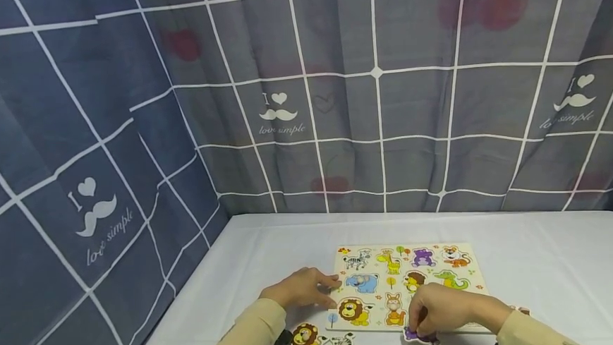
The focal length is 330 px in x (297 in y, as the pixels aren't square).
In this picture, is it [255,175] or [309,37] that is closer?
[309,37]

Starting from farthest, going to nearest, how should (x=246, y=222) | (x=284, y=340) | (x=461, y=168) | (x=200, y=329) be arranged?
(x=246, y=222)
(x=461, y=168)
(x=200, y=329)
(x=284, y=340)

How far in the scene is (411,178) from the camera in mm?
772

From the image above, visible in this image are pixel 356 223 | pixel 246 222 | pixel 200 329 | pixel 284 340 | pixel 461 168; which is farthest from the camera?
pixel 246 222

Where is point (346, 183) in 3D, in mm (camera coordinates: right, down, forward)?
(104, 33, 828)

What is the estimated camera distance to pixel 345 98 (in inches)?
27.16

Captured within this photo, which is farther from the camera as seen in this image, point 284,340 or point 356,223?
point 356,223

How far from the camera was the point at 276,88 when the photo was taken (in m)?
0.715

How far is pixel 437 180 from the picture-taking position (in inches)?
29.76

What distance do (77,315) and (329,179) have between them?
21.83 inches

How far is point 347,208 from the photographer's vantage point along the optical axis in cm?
87.8

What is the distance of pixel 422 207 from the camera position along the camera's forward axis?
82.4 cm

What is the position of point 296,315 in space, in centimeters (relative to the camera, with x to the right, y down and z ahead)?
(-1.8, 30.4, 62.1)

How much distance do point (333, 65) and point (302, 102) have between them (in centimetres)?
11.4

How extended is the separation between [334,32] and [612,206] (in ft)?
2.591

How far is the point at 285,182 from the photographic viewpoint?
0.857 m

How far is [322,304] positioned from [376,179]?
354mm

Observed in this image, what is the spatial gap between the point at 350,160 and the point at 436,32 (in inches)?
13.74

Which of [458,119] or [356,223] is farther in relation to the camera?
[356,223]

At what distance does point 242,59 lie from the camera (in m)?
0.692

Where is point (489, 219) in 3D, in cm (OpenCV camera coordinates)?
(45.3, 12.9, 76.1)

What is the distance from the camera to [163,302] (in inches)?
25.90

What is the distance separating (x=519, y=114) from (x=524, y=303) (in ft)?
1.314
